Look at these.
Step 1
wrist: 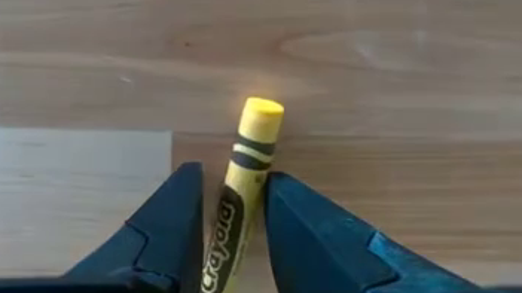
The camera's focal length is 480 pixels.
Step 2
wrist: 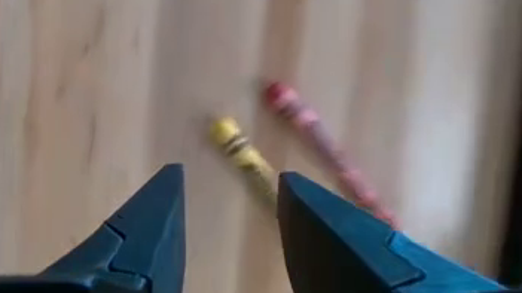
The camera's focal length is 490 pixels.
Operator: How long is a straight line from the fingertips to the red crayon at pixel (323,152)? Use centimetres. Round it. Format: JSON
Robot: {"answer_cm": 11}
